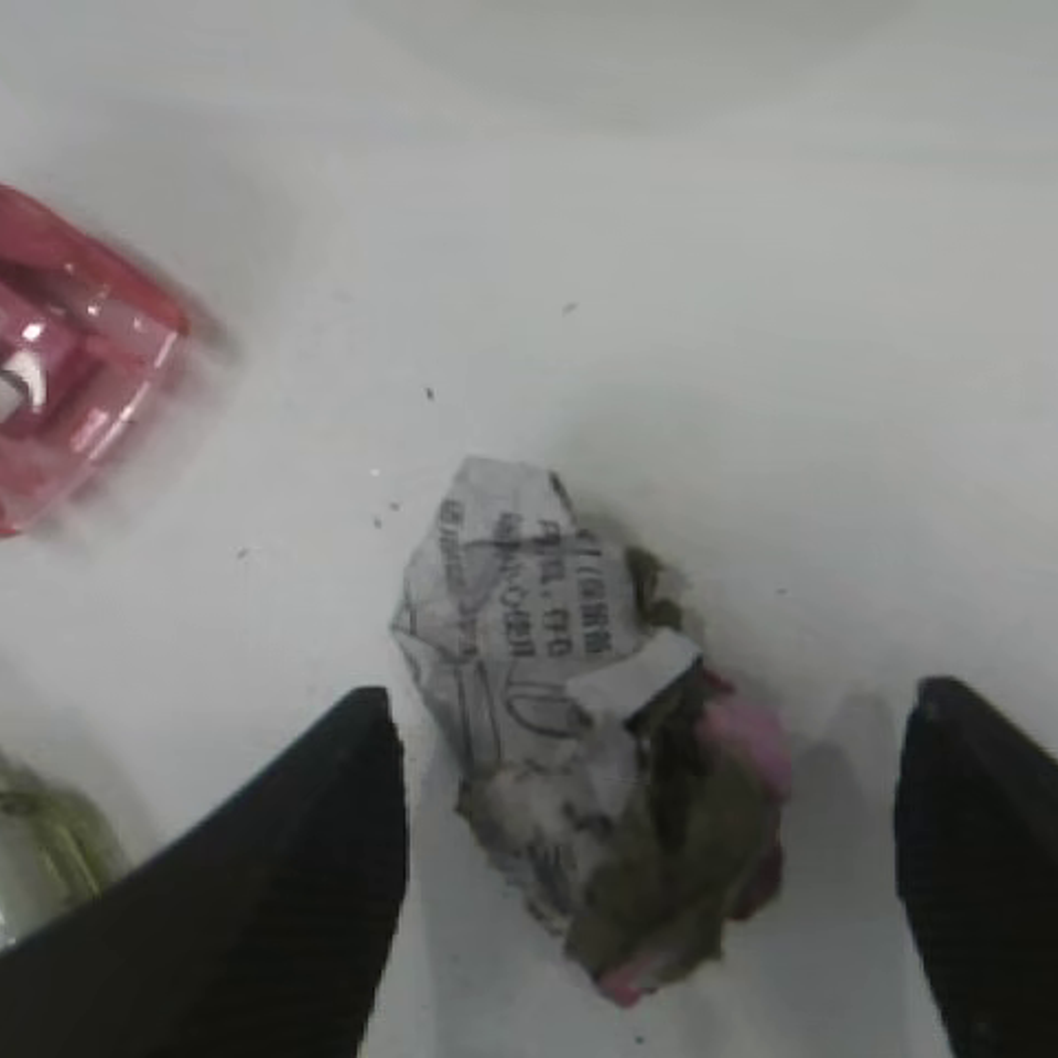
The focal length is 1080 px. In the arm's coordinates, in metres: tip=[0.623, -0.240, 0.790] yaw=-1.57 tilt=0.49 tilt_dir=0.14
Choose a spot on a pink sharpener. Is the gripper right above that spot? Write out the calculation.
Pink sharpener: pixel (34, 355)
Spot straight below the gripper: (643, 714)
Error right in the image ≈ -0.071 m
Error up in the image ≈ 0.042 m
Image right, in the arm's axes = (cos(yaw), sin(yaw)) = (cos(-1.57), sin(-1.57)) = (0.001, -1.000)
Image up, in the arm's axes = (-sin(yaw), cos(yaw)) = (1.000, 0.001)
Move = error right × image right + error up × image up = -0.071 × (0.001, -1.000) + 0.042 × (1.000, 0.001) = (0.042, 0.071) m
Goal = tip + move = (0.623, -0.240) + (0.042, 0.071) = (0.665, -0.169) m
Distance to move = √(0.042² + 0.071²) = 0.082 m
Lined up (within 0.02 m)? 0.082 ≥ 0.02, so no
